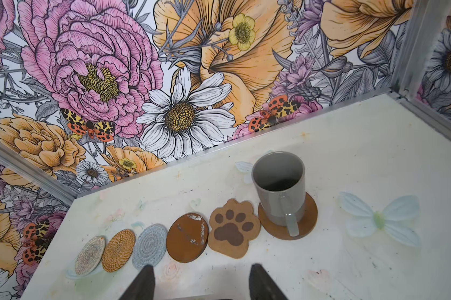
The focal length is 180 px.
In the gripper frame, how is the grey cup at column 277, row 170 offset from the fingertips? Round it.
Right 0.14 metres, down 0.06 metres and forward 0.24 metres.
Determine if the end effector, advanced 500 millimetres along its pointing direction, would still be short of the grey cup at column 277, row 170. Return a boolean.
False
